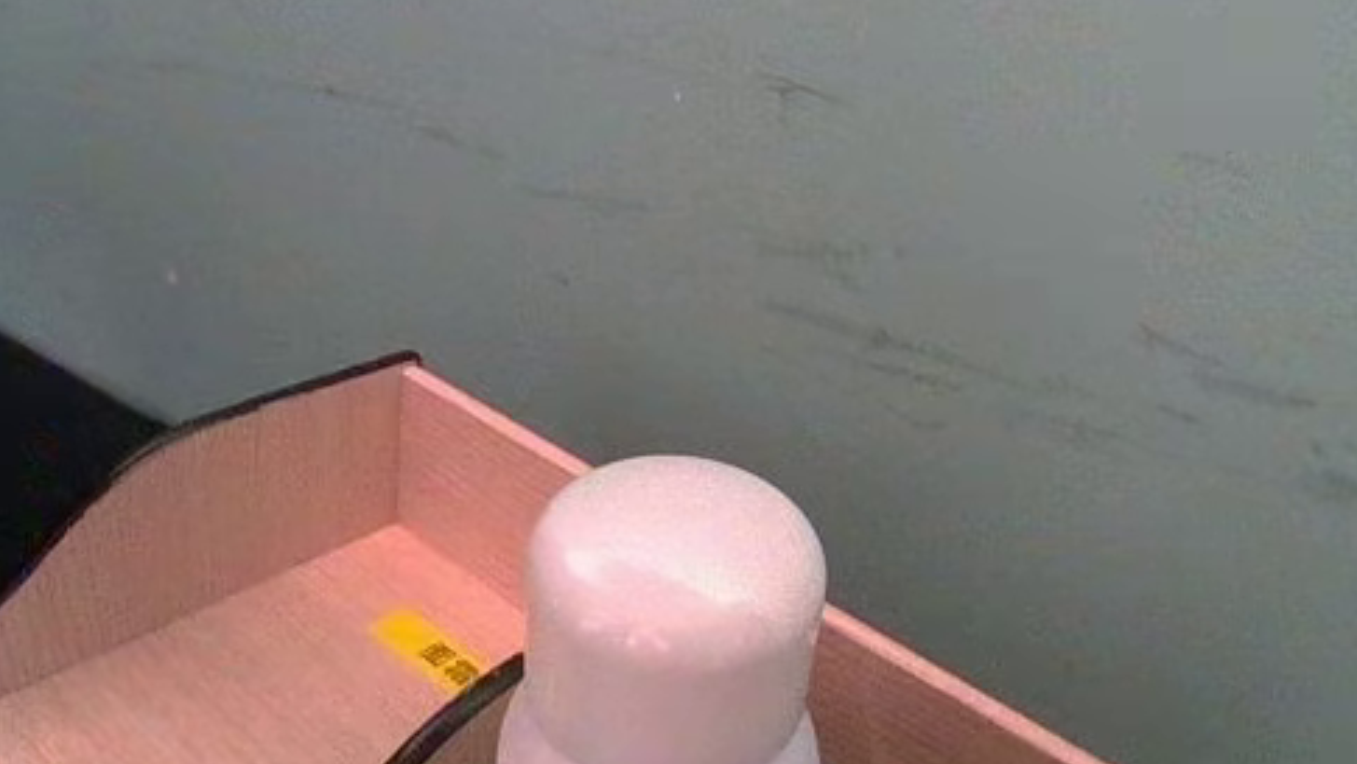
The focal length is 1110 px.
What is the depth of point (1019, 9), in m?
0.253
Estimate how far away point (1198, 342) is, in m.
0.258
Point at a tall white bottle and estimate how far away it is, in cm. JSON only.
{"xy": [661, 751], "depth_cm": 12.1}
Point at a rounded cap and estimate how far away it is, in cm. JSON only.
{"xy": [672, 569], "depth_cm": 11.6}
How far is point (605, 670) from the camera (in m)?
0.117
